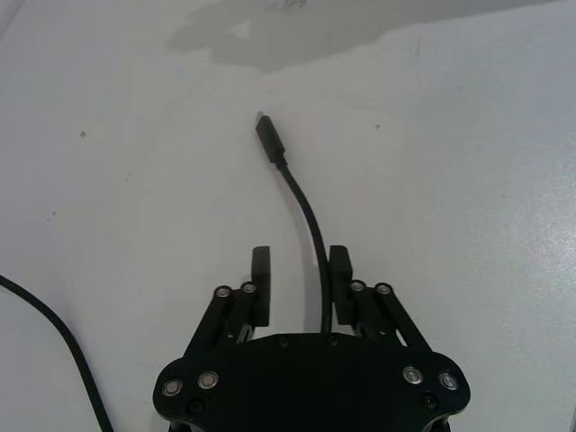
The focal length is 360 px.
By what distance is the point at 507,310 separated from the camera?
0.158m

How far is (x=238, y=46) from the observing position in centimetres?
25.3

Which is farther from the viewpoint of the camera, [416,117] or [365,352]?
[416,117]

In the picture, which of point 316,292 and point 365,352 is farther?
point 316,292

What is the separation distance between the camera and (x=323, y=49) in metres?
0.238

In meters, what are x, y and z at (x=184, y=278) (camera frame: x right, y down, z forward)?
(-0.056, 0.033, 0.192)

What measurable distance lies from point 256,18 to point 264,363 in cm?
24.7

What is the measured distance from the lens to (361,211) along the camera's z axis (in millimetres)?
188

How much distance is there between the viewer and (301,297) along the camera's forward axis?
176 mm

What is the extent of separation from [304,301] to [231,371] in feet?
0.255

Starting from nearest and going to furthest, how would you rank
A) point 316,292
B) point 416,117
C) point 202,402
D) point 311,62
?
point 202,402 → point 316,292 → point 416,117 → point 311,62

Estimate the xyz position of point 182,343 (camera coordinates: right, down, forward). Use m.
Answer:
(-0.053, 0.063, 0.177)

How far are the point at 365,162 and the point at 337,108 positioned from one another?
4.2cm

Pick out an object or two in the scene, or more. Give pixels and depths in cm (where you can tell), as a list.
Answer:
- data cable (304, 198)
- slim black plug (269, 140): 20.0 cm

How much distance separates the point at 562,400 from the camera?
14.3 cm

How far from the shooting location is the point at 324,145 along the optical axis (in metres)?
0.208

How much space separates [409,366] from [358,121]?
14.7cm

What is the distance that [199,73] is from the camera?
249 millimetres
